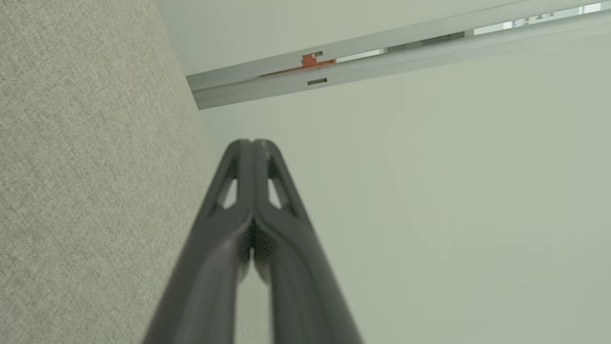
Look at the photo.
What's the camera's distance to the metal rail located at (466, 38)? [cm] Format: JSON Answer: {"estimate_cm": 72.3}
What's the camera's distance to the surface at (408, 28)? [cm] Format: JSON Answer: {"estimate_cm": 71.2}
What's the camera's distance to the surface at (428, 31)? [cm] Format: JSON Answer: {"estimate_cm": 71.6}
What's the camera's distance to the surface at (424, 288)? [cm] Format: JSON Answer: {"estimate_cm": 108.5}
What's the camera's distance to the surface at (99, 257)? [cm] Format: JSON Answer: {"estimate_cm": 23.5}
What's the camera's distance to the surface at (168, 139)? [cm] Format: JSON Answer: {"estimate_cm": 34.7}
